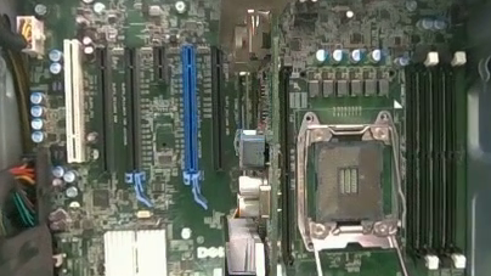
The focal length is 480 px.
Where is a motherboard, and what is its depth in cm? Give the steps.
Position in the image: (148, 119)
Edge pixels: (52, 173), (463, 153)
Size in pixels = √((463 − 52)² + (173 − 153)²) = 411 px
True size ≈ 30.4 cm
Depth = focal length × true size / size in pixels = 480 × 30.4 / 411 = 35.5 cm
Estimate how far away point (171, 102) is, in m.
0.349
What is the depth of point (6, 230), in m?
0.284
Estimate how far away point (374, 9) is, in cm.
35.2
